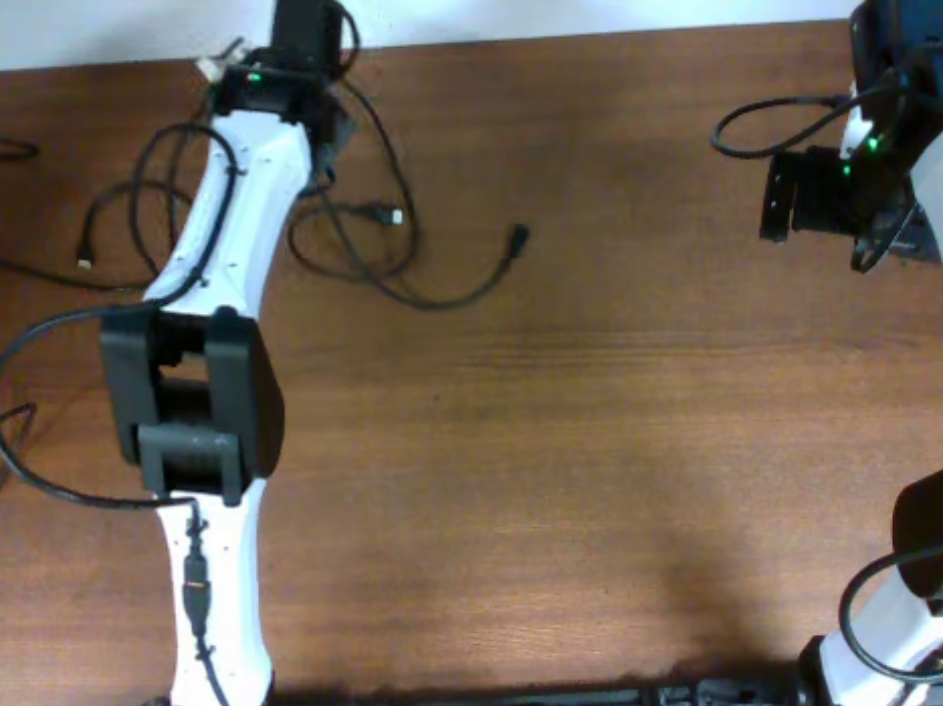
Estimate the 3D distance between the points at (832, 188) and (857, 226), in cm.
3.3
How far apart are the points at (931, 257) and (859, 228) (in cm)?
6.4
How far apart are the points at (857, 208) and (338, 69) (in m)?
0.42
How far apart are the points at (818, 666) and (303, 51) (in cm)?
61.6
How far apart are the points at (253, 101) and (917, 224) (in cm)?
48.7
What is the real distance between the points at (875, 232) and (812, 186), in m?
0.06
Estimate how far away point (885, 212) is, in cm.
63.4
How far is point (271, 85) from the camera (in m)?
0.66
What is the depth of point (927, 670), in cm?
59.8
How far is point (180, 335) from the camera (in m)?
0.58
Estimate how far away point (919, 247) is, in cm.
67.2
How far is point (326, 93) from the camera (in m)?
0.68
